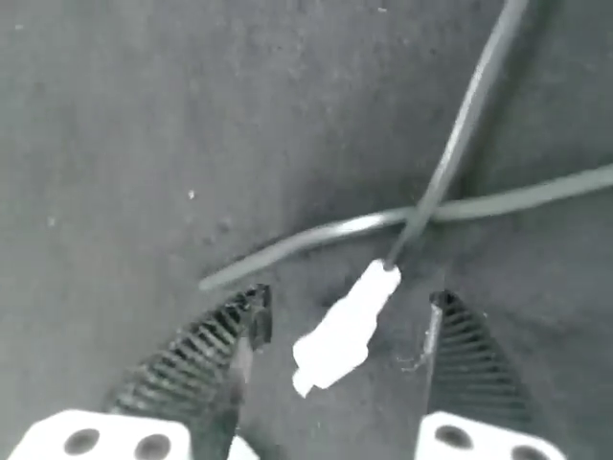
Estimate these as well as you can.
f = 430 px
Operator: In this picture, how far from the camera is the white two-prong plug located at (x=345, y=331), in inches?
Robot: Approximately 5.1 in.
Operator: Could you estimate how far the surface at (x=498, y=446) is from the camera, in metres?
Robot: Approximately 0.073 m.
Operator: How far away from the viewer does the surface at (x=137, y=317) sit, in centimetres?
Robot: Approximately 16.1 cm.
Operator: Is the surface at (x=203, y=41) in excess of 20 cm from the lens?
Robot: No.
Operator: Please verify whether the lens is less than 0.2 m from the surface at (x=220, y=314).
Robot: Yes.
